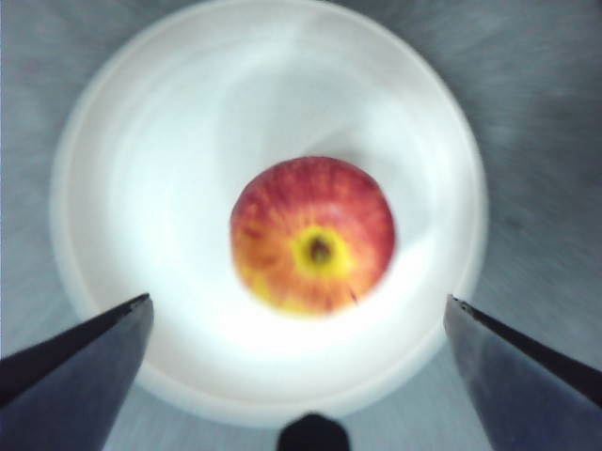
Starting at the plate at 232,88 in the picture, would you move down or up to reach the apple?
down
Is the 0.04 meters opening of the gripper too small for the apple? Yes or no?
yes
